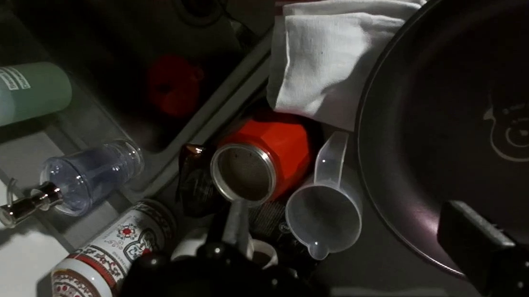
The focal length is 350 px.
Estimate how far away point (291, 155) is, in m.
0.36
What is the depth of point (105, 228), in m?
0.53
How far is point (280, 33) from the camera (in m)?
0.35
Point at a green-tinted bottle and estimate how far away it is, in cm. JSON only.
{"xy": [31, 93], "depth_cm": 51.9}
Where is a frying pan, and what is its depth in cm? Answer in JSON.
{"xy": [448, 95], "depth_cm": 34.9}
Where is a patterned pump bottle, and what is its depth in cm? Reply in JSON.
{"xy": [117, 244], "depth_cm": 49.7}
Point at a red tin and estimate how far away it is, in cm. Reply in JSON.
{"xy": [282, 151], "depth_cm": 34.5}
